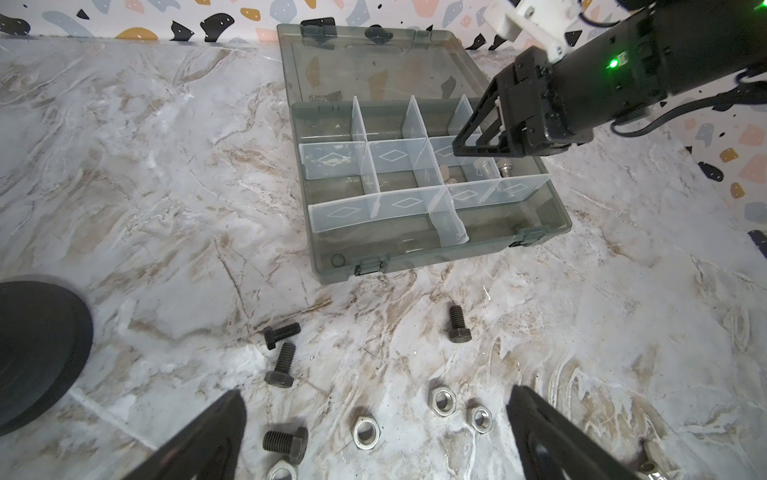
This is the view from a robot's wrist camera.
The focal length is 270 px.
- In image terms, is the matte black hex screw at 273,335 left of the end effector? Answer yes or no.
- Yes
- Left or right of the claw is the grey organizer box at 395,212?
- Right
- By how much should the gripper move forward to bring its tips level with the matte black hex screw at 273,335?
- 12.4 cm
- Along the approach vector, what's the offset from the TCP to the grey organizer box at 395,212?
- 23.8 cm
